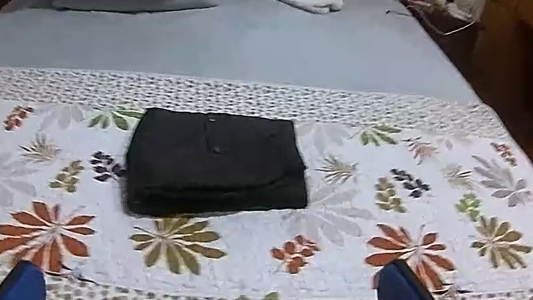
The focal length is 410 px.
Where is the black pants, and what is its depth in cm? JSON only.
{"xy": [216, 162], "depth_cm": 72.1}
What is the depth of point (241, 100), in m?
1.018
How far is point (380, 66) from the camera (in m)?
1.242
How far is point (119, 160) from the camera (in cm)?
79.9
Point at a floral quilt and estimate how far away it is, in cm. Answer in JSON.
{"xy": [8, 195], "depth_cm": 69.2}
